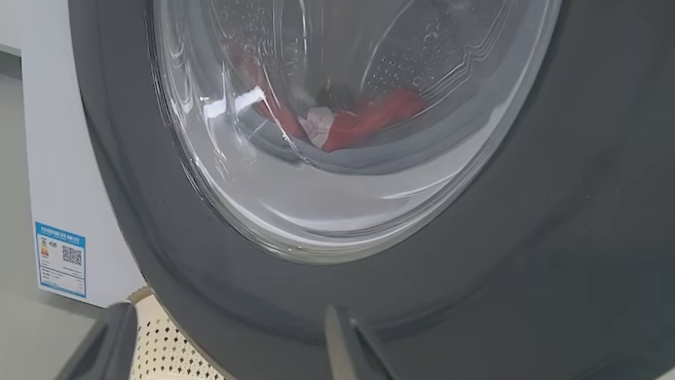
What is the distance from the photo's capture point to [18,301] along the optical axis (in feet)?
1.881

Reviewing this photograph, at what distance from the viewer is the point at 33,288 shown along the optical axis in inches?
23.65

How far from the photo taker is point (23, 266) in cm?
62.7

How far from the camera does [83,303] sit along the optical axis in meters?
0.614

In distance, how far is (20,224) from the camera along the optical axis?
0.695 meters
